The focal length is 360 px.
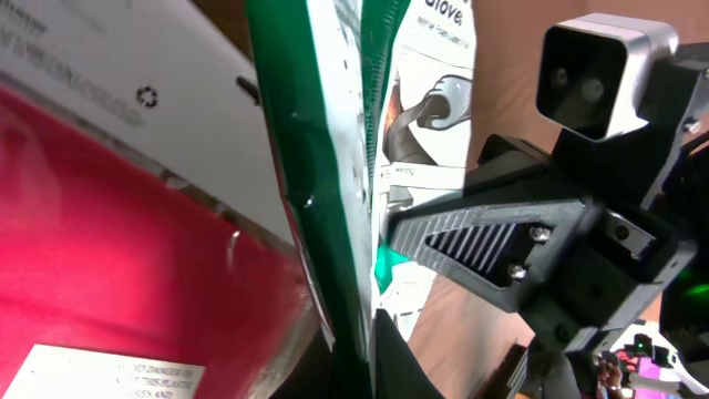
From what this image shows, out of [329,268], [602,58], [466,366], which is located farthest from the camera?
[466,366]

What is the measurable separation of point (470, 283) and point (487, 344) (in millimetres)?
400

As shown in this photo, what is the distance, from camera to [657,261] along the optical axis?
14.4cm

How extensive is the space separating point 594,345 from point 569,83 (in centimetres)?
11.2

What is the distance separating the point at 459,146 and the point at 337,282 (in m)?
0.080

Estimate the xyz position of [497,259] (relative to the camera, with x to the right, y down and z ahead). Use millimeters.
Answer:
(60, 26, 155)

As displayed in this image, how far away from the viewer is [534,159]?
0.171 m

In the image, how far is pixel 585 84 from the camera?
132 millimetres

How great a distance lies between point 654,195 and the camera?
149 millimetres

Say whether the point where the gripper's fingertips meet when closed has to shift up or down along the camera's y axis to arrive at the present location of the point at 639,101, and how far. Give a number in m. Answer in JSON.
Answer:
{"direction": "up", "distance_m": 0.070}

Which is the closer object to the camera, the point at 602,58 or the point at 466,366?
the point at 602,58

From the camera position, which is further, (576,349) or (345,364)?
(576,349)

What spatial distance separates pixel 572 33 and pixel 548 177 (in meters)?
0.058

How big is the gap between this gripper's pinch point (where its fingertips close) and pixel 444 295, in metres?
0.310

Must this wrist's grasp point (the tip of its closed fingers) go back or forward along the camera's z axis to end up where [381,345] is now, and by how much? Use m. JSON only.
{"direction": "back", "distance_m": 0.023}

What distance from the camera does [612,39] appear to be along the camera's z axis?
0.399 feet

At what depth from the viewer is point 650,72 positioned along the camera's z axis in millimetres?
127

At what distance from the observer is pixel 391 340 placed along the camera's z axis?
0.240 feet

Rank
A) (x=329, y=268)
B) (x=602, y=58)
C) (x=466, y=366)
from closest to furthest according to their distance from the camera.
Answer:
(x=329, y=268), (x=602, y=58), (x=466, y=366)

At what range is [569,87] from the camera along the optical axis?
13.6 centimetres

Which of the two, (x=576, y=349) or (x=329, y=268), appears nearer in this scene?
(x=329, y=268)

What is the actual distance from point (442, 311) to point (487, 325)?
15.6 cm

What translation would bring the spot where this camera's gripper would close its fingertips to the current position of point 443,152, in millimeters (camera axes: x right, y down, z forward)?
(32, -51, 37)

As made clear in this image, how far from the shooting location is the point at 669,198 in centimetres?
15.9

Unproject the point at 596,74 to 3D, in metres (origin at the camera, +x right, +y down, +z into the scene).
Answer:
(0.085, -0.045, 0.128)

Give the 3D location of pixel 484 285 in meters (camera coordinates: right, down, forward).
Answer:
(0.054, 0.037, 0.156)

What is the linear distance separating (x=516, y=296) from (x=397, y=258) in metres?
0.060
